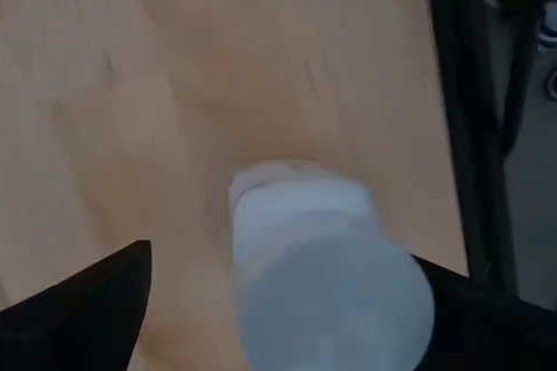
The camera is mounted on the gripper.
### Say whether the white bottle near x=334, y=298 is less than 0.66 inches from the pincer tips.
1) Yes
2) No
2)

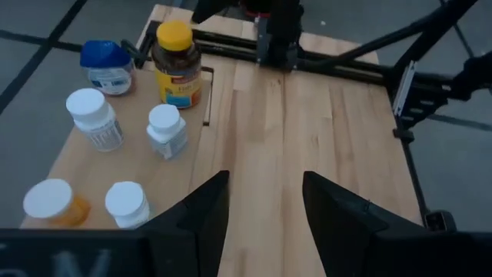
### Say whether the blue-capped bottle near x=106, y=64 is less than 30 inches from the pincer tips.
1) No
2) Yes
2)

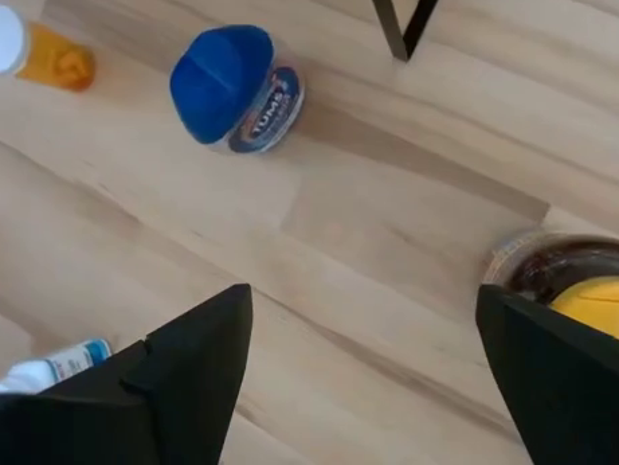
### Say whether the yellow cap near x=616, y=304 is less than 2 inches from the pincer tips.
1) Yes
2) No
2)

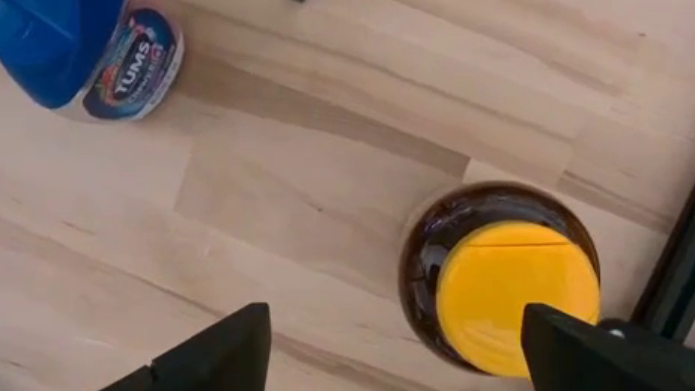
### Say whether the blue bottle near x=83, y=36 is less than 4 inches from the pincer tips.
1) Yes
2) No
2)

